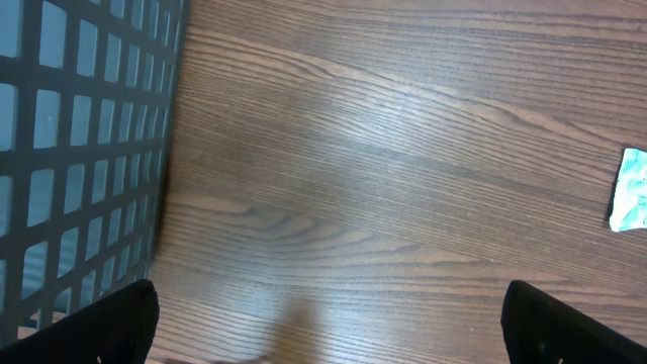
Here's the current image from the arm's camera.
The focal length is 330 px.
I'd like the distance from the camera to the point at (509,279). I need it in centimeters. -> 36.1 cm
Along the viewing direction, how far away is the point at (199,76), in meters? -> 0.326 m
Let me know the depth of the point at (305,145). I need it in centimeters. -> 33.7 cm
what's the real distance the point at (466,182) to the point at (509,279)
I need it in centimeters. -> 12.2 cm
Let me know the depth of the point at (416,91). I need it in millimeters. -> 329 mm
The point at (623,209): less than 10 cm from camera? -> no
